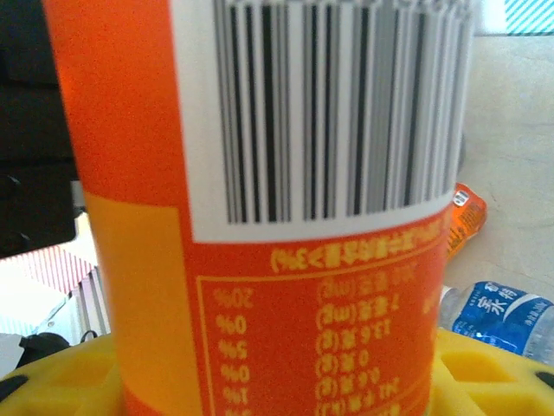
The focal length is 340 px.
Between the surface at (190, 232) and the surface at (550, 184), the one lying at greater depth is the surface at (550, 184).
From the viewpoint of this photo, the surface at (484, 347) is 6.8 cm away.
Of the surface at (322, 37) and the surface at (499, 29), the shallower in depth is the surface at (322, 37).
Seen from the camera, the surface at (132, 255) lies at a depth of 4.8 cm.
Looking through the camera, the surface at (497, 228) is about 33.7 cm away.
